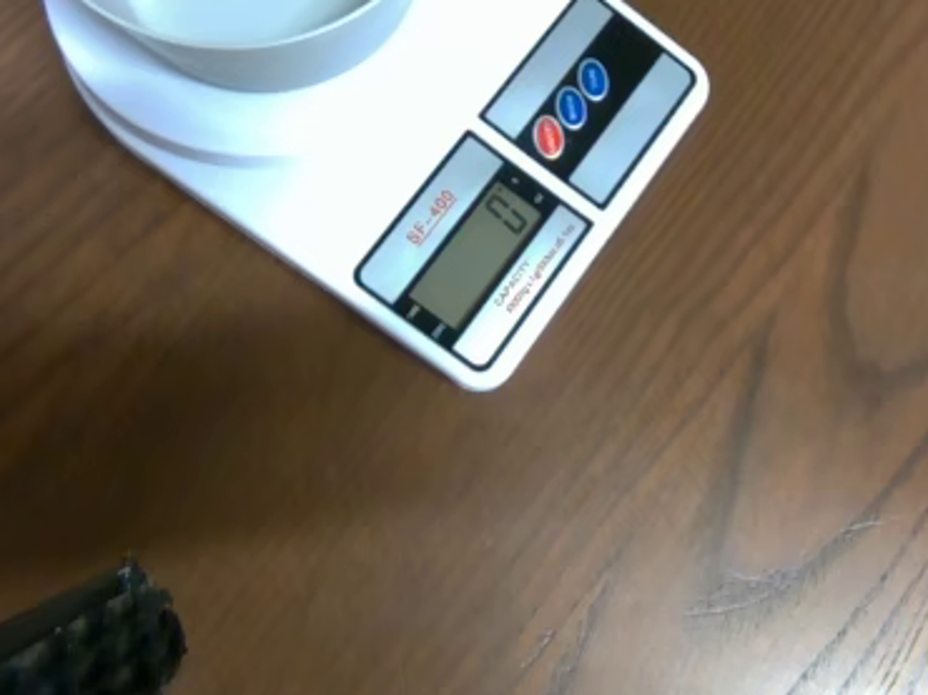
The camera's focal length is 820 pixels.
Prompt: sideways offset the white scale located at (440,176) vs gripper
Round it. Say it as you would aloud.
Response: left: four centimetres

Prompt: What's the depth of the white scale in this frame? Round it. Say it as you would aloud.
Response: twenty-eight centimetres

